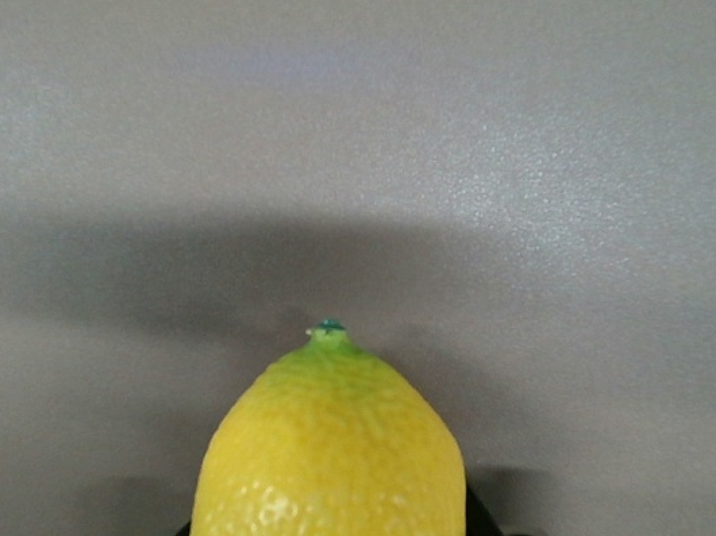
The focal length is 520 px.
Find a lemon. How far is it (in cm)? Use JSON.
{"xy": [328, 515], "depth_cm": 8.8}
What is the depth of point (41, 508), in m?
0.154
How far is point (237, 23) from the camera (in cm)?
13.6
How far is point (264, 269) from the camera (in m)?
0.143
